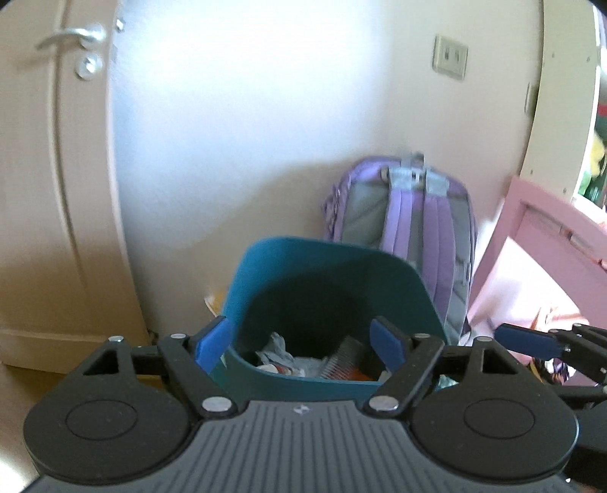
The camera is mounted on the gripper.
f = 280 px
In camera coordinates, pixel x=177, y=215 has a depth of 62.5 cm.
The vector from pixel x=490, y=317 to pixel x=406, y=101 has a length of 81.4 cm.
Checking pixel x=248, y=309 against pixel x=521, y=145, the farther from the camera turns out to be pixel x=521, y=145.
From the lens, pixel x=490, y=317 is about 85.4 cm away.
